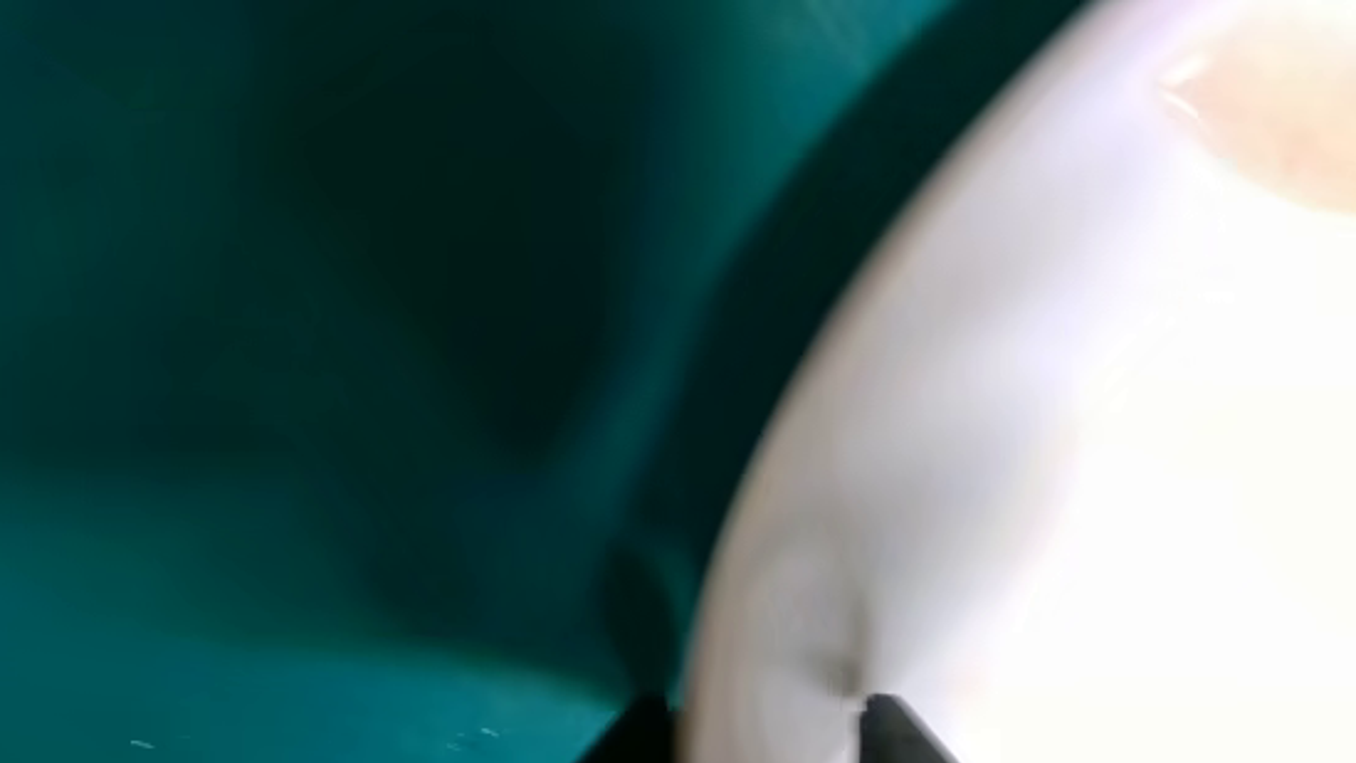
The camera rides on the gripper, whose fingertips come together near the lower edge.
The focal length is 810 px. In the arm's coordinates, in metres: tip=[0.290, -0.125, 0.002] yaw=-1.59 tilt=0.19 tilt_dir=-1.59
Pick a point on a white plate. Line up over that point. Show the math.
White plate: at (1139, 517)
Spot straight below the gripper: (746, 683)
Offset right in the picture ≈ 0.054 m
Offset up in the picture ≈ 0.017 m
Picture right, in the arm's axes = (cos(yaw), sin(yaw)) = (cos(-1.59), sin(-1.59)) = (-0.019, -1.000)
Picture up, in the arm's axes = (-sin(yaw), cos(yaw)) = (1.000, -0.019)
Move = offset right * picture right + offset up * picture up = 0.054 * (-0.019, -1.000) + 0.017 * (1.000, -0.019) = (0.016, -0.054) m
New position = tip + move = (0.290, -0.125) + (0.016, -0.054) = (0.306, -0.179) m
Distance to move = sqrt(0.016^2 + (-0.054)^2) = 0.056 m
Lined up before the move (within 0.02 m)? 0.056 >= 0.02, so no
